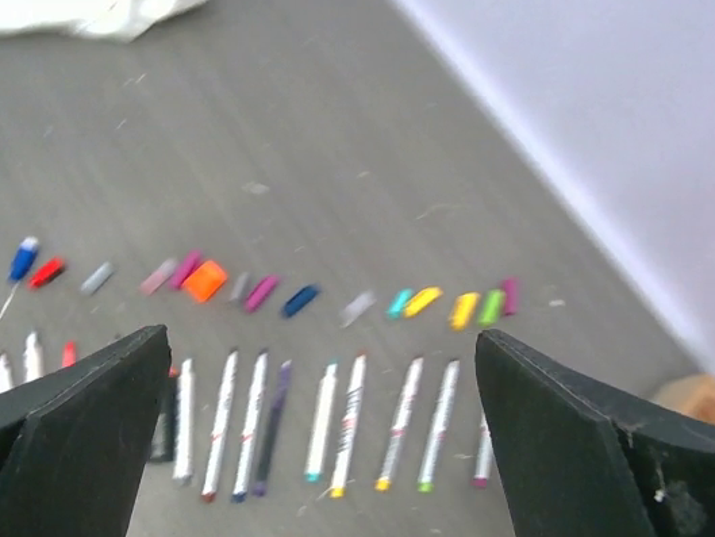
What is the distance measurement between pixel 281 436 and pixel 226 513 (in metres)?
0.078

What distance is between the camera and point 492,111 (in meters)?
0.705

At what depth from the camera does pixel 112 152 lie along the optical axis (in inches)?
21.29

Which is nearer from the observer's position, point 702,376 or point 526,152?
point 702,376

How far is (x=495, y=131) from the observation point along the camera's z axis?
69.1 cm

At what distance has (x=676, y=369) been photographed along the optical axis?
2.007 ft

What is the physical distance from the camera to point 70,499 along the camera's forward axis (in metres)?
0.091

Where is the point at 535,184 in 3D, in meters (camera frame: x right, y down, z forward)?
(0.221, -0.104, 0.672)

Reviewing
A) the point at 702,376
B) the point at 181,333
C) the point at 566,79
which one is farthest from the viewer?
the point at 566,79

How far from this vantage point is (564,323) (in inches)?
23.57

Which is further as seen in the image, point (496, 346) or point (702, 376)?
point (702, 376)

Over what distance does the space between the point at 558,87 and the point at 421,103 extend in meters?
0.161

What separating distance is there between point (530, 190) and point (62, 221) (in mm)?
528

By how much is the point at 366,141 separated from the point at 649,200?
12.78 inches

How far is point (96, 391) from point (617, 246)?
669mm

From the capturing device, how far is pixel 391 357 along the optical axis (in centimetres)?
53.0

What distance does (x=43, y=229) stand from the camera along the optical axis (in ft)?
1.608

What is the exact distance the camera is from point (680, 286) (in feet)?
2.050

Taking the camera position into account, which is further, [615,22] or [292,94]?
[292,94]

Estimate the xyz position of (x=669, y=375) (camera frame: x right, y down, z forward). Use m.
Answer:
(0.348, 0.119, 0.607)

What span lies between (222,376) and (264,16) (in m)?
0.461

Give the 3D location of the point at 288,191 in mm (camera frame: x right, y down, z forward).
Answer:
(-75, -84, 576)

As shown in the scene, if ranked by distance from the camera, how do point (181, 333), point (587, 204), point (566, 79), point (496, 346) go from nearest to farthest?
point (496, 346), point (181, 333), point (566, 79), point (587, 204)
